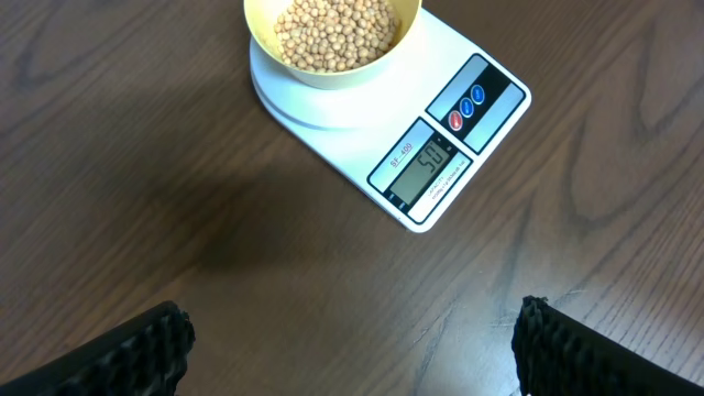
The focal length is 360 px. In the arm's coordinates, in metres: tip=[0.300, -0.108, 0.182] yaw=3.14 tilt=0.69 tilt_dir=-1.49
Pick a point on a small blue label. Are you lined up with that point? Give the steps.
Small blue label: at (477, 91)
Where the gripper would land if lowered straight down: (367, 296)
Gap right in the picture ~ 0.089 m
Gap up in the picture ~ 0.160 m
Picture right, in the arm's axes = (cos(yaw), sin(yaw)) = (cos(3.14), sin(3.14)) = (-1.000, 0.002)
Picture up, in the arm's axes = (-sin(yaw), cos(yaw)) = (-0.002, -1.000)
Move = gap right * picture right + gap up * picture up = 0.089 * (-1.000, 0.002) + 0.160 * (-0.002, -1.000) = (-0.089, -0.160) m
New position = tip + move = (0.300, -0.108) + (-0.089, -0.160) = (0.211, -0.268) m
Distance to move = sqrt((-0.089)**2 + (-0.160)**2) = 0.183 m
Lined up (within 0.02 m)? 0.183 >= 0.02, so no
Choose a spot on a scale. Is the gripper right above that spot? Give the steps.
Scale: at (407, 131)
Where the gripper would land if lowered straight down: (367, 296)
Gap right in the picture ~ 0.032 m
Gap up in the picture ~ 0.126 m
Picture right, in the arm's axes = (cos(yaw), sin(yaw)) = (cos(3.14), sin(3.14)) = (-1.000, 0.002)
Picture up, in the arm's axes = (-sin(yaw), cos(yaw)) = (-0.002, -1.000)
Move = gap right * picture right + gap up * picture up = 0.032 * (-1.000, 0.002) + 0.126 * (-0.002, -1.000) = (-0.032, -0.126) m
New position = tip + move = (0.300, -0.108) + (-0.032, -0.126) = (0.268, -0.234) m
Distance to move = sqrt((-0.032)**2 + (-0.126)**2) = 0.130 m
Lined up (within 0.02 m)? 0.130 >= 0.02, so no
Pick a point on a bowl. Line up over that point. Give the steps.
Bowl: at (350, 76)
Where the gripper would land if lowered straight down: (367, 296)
Gap right in the picture ~ -0.009 m
Gap up in the picture ~ 0.144 m
Picture right, in the arm's axes = (cos(yaw), sin(yaw)) = (cos(3.14), sin(3.14)) = (-1.000, 0.002)
Picture up, in the arm's axes = (-sin(yaw), cos(yaw)) = (-0.002, -1.000)
Move = gap right * picture right + gap up * picture up = -0.009 * (-1.000, 0.002) + 0.144 * (-0.002, -1.000) = (0.009, -0.144) m
New position = tip + move = (0.300, -0.108) + (0.009, -0.144) = (0.309, -0.252) m
Distance to move = sqrt(0.009**2 + (-0.144)**2) = 0.144 m
Lined up before moving (within 0.02 m)? 0.144 >= 0.02, so no
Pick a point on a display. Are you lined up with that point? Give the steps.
Display: at (431, 158)
Where the gripper would land if lowered straight down: (367, 296)
Gap right in the picture ~ 0.050 m
Gap up in the picture ~ 0.105 m
Picture right, in the arm's axes = (cos(yaw), sin(yaw)) = (cos(3.14), sin(3.14)) = (-1.000, 0.002)
Picture up, in the arm's axes = (-sin(yaw), cos(yaw)) = (-0.002, -1.000)
Move = gap right * picture right + gap up * picture up = 0.050 * (-1.000, 0.002) + 0.105 * (-0.002, -1.000) = (-0.050, -0.105) m
New position = tip + move = (0.300, -0.108) + (-0.050, -0.105) = (0.250, -0.213) m
Distance to move = sqrt((-0.050)**2 + (-0.105)**2) = 0.116 m
Lined up (within 0.02 m)? 0.116 >= 0.02, so no
